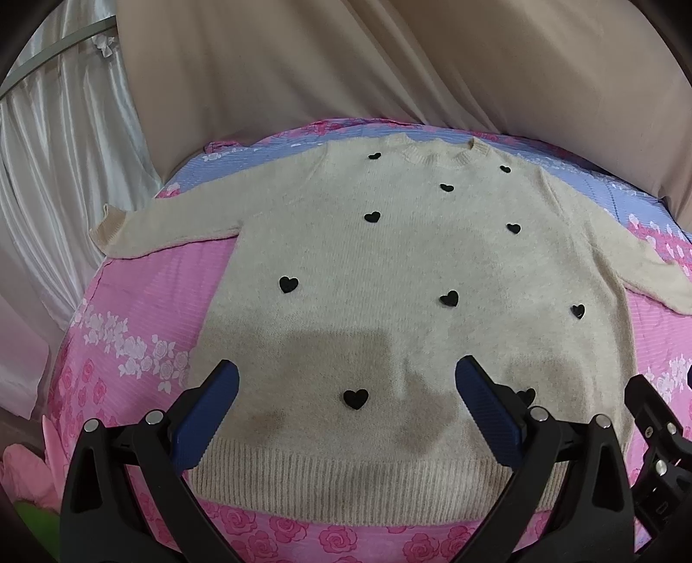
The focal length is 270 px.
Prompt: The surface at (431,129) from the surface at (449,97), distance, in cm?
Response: 8.7cm

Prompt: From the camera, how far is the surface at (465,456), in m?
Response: 0.157m

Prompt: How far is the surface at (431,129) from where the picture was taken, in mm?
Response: 491mm

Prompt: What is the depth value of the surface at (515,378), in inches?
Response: 6.9in

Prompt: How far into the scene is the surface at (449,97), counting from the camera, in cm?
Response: 42.2cm

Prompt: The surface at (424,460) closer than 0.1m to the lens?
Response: No

